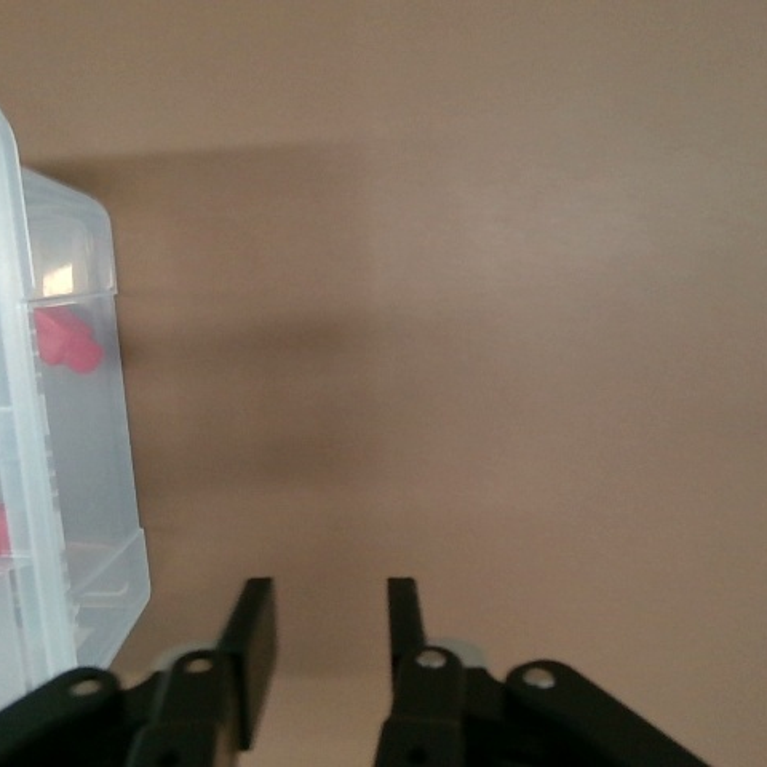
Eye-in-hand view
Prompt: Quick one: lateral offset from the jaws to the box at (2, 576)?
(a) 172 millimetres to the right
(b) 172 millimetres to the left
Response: b

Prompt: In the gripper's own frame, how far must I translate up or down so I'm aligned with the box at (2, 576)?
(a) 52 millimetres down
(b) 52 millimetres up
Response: a

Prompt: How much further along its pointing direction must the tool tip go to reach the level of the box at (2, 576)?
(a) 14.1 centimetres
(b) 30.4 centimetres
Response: a

